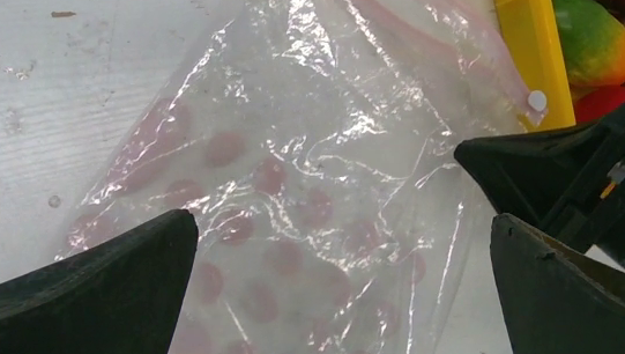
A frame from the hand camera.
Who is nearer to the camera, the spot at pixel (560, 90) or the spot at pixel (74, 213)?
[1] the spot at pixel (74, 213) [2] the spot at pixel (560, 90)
[1]
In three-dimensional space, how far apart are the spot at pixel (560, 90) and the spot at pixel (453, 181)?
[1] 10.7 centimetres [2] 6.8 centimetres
[1]
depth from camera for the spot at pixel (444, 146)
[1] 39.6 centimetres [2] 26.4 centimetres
[1]
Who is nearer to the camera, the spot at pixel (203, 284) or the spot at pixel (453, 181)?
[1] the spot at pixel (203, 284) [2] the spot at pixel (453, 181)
[1]
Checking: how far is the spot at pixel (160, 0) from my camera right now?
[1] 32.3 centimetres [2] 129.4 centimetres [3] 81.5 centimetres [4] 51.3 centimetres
[1]
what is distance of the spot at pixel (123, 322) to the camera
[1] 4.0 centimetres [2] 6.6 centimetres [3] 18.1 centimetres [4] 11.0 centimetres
[4]
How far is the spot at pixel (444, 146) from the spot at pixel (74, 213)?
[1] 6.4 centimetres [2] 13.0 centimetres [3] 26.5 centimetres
[3]
